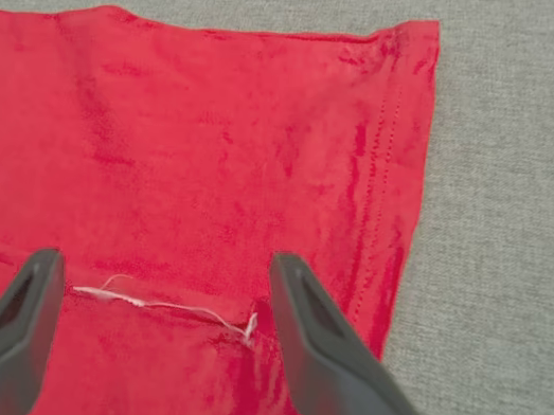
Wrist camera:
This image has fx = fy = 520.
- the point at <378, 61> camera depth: 24 centimeters.
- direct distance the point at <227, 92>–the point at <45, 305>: 16 centimeters.
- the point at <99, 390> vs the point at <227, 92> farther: The point at <227, 92>.
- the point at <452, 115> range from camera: 23 centimeters.
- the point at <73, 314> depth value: 18 centimeters.
